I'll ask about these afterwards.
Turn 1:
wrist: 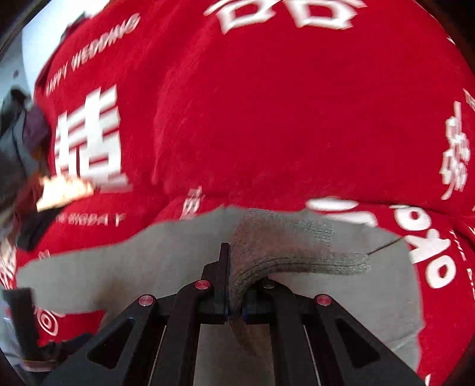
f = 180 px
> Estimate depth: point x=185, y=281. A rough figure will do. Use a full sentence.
The camera depth at point x=185, y=281 is 20 cm.
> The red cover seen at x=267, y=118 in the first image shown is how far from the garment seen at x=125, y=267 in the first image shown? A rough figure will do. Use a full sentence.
The garment seen at x=125, y=267 in the first image shown and the red cover seen at x=267, y=118 in the first image shown sit about 29 cm from each other.
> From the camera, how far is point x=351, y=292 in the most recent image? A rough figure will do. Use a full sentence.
The distance from the camera to point x=351, y=292 in the most recent image is 16 cm.
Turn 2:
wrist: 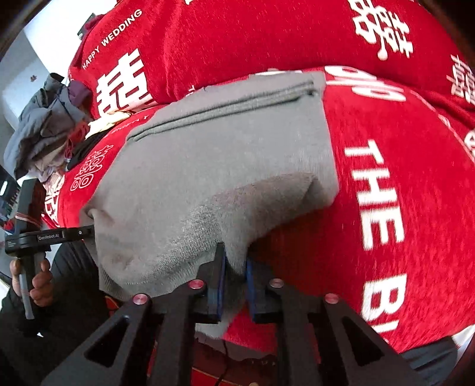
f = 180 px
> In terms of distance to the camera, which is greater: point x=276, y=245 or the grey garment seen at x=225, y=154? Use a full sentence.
Between the grey garment seen at x=225, y=154 and point x=276, y=245, the one that lies farther from the camera is the grey garment seen at x=225, y=154.
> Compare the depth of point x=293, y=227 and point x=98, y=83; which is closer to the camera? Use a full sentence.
Of point x=293, y=227 and point x=98, y=83, the one in front from the camera's view is point x=293, y=227.
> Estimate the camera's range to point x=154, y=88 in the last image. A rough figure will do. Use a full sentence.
Measured from the camera, point x=154, y=88 in the last image is 50 cm away.
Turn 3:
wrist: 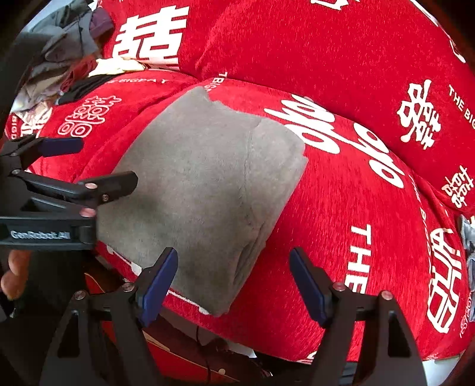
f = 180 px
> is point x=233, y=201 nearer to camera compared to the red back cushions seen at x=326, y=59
Yep.
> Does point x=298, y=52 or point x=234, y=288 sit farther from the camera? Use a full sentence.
Of point x=298, y=52 and point x=234, y=288, the more distant from the viewpoint is point x=298, y=52.
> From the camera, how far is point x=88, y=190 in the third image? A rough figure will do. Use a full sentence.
Looking through the camera, point x=88, y=190 in the third image is about 8 cm away.
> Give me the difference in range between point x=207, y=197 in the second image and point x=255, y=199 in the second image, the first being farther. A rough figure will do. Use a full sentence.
With point x=255, y=199 in the second image set to zero depth, point x=207, y=197 in the second image sits at 5 cm.
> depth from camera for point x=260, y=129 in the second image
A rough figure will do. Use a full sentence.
Point x=260, y=129 in the second image has a depth from the camera of 20 cm.
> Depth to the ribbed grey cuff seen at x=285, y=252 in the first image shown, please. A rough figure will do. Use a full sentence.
The ribbed grey cuff seen at x=285, y=252 in the first image shown is at a depth of 9 cm.
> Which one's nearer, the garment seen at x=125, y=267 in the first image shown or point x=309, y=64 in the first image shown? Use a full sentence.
From the camera's viewpoint, the closer of the garment seen at x=125, y=267 in the first image shown and point x=309, y=64 in the first image shown is point x=309, y=64 in the first image shown.
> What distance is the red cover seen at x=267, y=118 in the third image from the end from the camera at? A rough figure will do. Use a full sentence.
The camera is separated from the red cover seen at x=267, y=118 in the third image from the end by 21 cm.
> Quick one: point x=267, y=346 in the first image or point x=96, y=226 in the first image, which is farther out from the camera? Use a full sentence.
Given point x=96, y=226 in the first image and point x=267, y=346 in the first image, the farther one from the lens is point x=96, y=226 in the first image.
